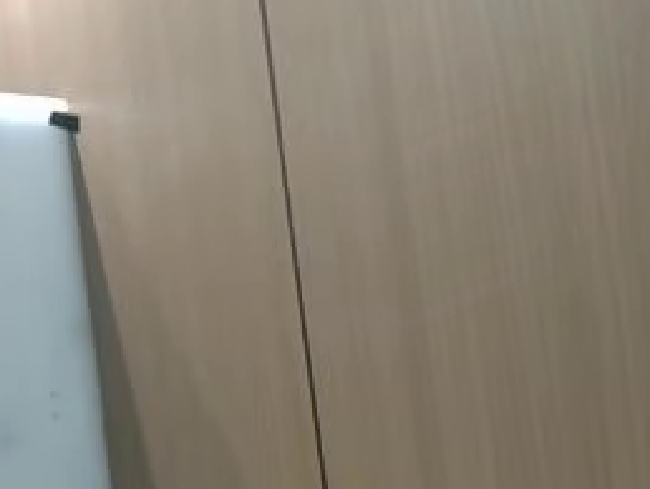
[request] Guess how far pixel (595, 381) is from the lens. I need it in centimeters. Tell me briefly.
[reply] Approximately 57.2 centimetres.
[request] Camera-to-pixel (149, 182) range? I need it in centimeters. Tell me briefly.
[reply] Depth: 93.8 centimetres.
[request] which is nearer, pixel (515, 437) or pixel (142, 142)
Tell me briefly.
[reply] Pretty sure it's pixel (515, 437).
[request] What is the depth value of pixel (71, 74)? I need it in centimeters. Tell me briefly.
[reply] 103.6 centimetres from the camera.
